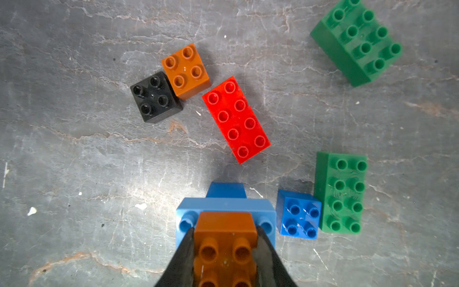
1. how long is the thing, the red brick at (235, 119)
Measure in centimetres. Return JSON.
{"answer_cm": 6.3}
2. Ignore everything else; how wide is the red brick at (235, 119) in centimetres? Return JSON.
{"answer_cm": 3.1}
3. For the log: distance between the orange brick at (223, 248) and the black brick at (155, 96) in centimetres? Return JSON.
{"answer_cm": 11.9}
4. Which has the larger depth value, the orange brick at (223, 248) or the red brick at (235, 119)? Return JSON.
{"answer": "red brick"}
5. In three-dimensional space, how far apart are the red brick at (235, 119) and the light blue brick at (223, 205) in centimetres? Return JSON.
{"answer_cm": 6.5}
